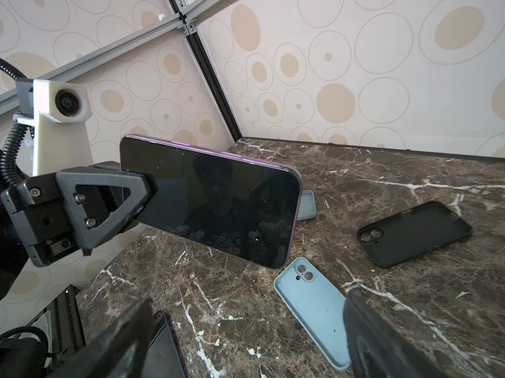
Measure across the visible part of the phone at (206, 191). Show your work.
Physical size ≈ 6.9 cm
Edges: (195, 241), (215, 151)
Apparent size = √((215 − 195)² + (241 − 151)²) = 92 px
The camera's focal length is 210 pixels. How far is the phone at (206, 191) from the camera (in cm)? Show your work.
Distance from the camera = focal length × physical size ÷ apparent size = 210 × 6.9 ÷ 92 = 15.8 cm
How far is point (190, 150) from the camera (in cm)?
15.0
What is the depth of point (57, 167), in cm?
19.5
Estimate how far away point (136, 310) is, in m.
0.083
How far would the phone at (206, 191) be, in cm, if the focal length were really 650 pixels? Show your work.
Distance from the camera = focal length × physical size ÷ apparent size = 650 × 6.9 ÷ 92 = 48.8 cm
